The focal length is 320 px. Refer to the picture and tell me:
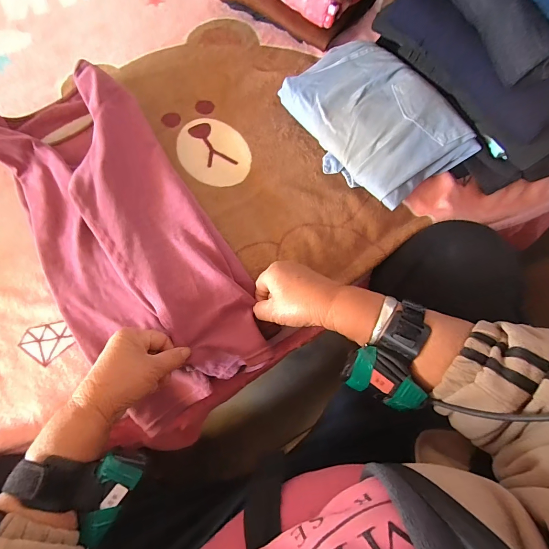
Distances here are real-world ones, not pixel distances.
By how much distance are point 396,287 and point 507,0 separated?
310mm

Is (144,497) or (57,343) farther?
(144,497)

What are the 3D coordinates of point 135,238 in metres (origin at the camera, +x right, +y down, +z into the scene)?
(-0.175, -0.045, 0.403)

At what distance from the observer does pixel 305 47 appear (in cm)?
56.7

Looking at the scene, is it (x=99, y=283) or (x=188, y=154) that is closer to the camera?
(x=99, y=283)

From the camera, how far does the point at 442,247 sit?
361 mm

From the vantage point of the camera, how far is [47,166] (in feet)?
1.55

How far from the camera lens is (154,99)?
0.53m

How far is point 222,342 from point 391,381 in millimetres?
188

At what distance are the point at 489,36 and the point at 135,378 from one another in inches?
20.17

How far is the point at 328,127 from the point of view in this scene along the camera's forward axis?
1.485 ft

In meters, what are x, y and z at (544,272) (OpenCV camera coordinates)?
(0.477, -0.003, 0.566)

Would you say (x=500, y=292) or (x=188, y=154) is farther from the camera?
(x=188, y=154)

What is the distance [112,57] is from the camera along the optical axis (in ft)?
1.91

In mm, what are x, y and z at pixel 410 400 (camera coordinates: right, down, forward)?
(125, 116, 294)

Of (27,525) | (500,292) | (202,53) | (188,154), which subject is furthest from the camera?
(202,53)

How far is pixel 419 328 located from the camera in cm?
29.8

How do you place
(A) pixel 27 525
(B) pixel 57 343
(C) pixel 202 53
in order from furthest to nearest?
(C) pixel 202 53 → (B) pixel 57 343 → (A) pixel 27 525

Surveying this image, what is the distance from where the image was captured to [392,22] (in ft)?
1.50

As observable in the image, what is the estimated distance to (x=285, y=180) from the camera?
46.1 centimetres

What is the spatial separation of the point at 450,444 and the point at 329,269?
230 mm

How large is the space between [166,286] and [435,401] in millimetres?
311

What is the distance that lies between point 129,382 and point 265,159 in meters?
0.34
